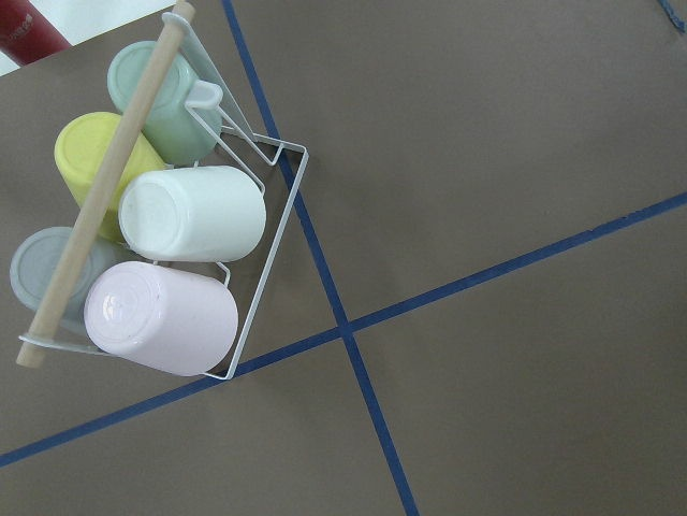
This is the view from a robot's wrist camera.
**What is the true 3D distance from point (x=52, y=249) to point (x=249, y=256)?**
The distance separating point (x=52, y=249) and point (x=249, y=256) is roughly 18.2 centimetres.

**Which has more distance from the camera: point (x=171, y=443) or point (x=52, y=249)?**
Between point (x=52, y=249) and point (x=171, y=443), the one lying at greater depth is point (x=171, y=443).

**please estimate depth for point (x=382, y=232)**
The range from the camera to point (x=382, y=232) is 46.6 centimetres.

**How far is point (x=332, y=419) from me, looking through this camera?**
As far as I can tell, point (x=332, y=419) is 43.4 centimetres from the camera.

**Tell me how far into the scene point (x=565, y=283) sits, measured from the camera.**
Point (x=565, y=283) has a depth from the camera of 43.7 centimetres.

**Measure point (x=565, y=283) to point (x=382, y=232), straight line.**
The estimated distance from point (x=382, y=232) to point (x=565, y=283) is 16.6 centimetres.

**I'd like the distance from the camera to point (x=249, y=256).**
Point (x=249, y=256) sits 47.4 centimetres from the camera.

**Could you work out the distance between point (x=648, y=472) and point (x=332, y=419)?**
In the real scene, point (x=648, y=472) and point (x=332, y=419) are separated by 25.8 centimetres, point to point.

